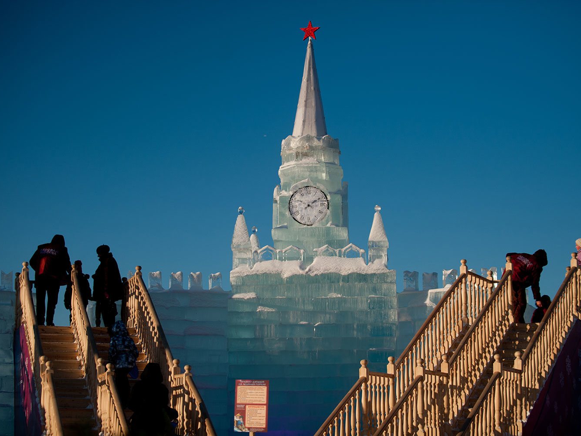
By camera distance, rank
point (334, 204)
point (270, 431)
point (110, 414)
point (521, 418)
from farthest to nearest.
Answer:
1. point (334, 204)
2. point (270, 431)
3. point (521, 418)
4. point (110, 414)

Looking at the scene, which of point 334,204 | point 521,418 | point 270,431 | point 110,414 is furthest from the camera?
point 334,204

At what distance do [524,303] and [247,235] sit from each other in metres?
14.3

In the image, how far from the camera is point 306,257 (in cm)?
2804

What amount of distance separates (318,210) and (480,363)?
15.2 metres

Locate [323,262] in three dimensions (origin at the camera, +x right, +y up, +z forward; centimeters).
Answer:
(107, -144, 2691)

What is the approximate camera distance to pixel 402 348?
25939 mm

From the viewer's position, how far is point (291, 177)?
95.6 feet

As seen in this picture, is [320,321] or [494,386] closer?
[494,386]

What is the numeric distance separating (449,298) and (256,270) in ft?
41.2

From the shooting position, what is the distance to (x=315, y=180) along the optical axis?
28663 mm

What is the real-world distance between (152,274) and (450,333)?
13.8m

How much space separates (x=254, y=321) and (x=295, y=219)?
4283 mm

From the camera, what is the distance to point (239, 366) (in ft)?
83.8

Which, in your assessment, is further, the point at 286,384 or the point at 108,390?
the point at 286,384

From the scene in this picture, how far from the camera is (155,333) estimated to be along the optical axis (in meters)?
13.7

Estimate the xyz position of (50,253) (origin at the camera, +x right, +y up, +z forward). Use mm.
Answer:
(-4287, -626, 14967)

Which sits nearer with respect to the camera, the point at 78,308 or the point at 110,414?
the point at 110,414

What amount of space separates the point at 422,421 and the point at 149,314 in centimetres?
478

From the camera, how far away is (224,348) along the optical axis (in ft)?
85.8

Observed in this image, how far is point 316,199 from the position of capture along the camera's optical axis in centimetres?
2866

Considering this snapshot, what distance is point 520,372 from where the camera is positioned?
13216 millimetres

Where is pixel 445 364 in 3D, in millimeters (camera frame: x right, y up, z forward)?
(2430, -2297, 13046)
